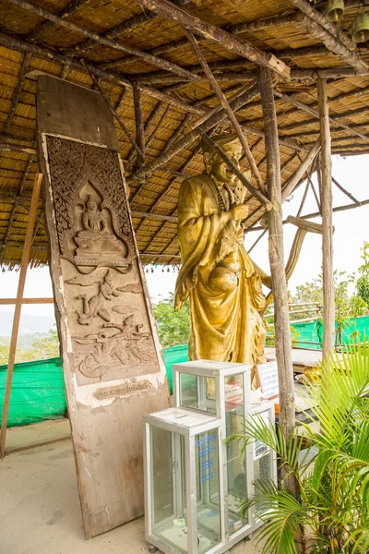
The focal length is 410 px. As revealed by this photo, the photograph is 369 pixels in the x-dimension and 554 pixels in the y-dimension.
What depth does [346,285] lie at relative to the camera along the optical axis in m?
8.06

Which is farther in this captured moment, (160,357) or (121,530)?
(160,357)

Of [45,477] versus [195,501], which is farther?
[45,477]

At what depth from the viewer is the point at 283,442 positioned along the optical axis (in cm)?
235

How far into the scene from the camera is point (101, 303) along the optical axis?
3.32m

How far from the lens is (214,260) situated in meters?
3.70

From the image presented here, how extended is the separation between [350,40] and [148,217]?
177 inches

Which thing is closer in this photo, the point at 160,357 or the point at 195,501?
the point at 195,501

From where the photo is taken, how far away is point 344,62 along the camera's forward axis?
354 centimetres

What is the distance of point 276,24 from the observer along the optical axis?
114 inches

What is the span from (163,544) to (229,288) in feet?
6.39

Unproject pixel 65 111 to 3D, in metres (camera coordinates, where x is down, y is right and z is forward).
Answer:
(-1.47, -1.06, 3.68)

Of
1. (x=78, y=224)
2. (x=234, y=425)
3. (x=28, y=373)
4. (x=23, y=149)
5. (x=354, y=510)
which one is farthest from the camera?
(x=28, y=373)

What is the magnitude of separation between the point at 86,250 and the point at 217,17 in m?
1.99

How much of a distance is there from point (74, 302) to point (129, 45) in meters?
2.18

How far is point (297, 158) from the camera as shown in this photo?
6.73m

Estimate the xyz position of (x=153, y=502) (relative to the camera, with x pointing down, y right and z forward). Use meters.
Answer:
(1.39, -0.19, 2.55)

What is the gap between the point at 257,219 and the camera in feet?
28.5

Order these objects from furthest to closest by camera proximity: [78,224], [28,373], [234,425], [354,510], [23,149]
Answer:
[28,373] > [23,149] > [78,224] > [234,425] > [354,510]

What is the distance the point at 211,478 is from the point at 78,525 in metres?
1.09

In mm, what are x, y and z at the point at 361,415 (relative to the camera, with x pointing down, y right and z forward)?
(701, 897, 2105)

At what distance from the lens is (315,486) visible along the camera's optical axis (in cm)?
208

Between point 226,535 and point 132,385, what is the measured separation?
4.09ft
